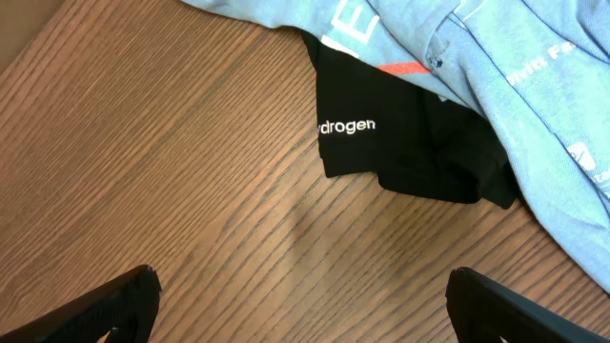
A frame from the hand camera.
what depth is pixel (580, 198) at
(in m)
~0.190 m
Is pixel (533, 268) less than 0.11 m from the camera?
No
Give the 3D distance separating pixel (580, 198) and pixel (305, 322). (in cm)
~20.1 cm
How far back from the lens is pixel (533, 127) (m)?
~0.187 m
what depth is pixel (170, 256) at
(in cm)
~25.4 cm
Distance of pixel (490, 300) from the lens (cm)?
~7.4 cm
